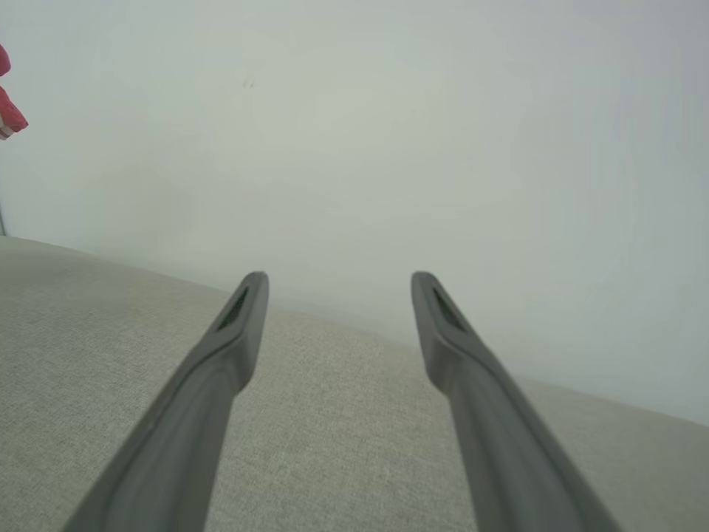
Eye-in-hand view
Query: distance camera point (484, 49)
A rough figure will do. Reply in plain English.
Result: From the viewpoint of this photo, point (484, 49) is 44 cm away.
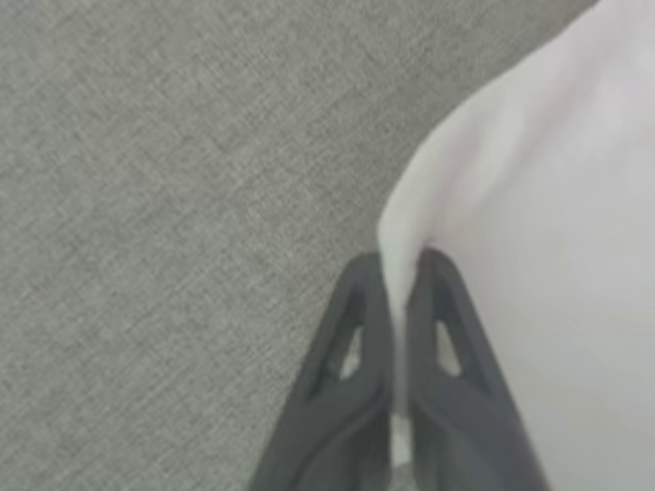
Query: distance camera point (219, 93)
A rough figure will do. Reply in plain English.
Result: From the viewpoint of this photo, point (219, 93) is 20 cm away.
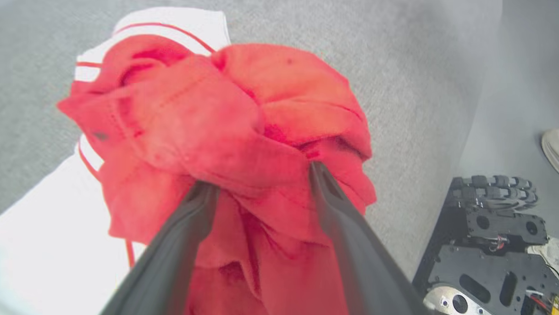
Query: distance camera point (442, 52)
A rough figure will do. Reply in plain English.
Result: From the viewpoint of this photo, point (442, 52) is 25 cm away.
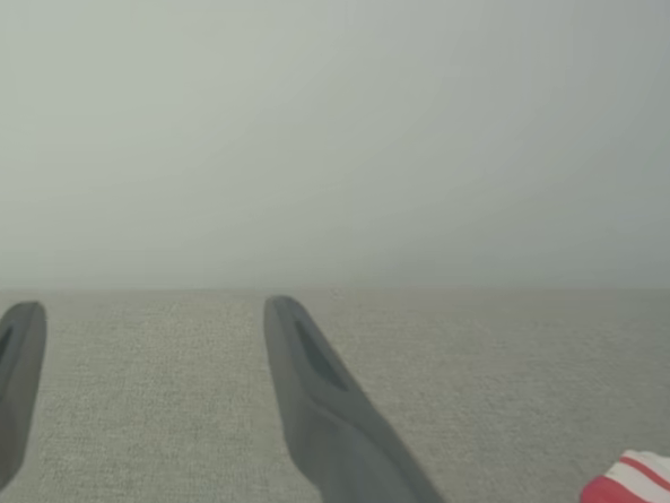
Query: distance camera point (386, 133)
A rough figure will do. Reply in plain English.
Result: From the viewpoint of this photo, point (386, 133) is 59 cm away.
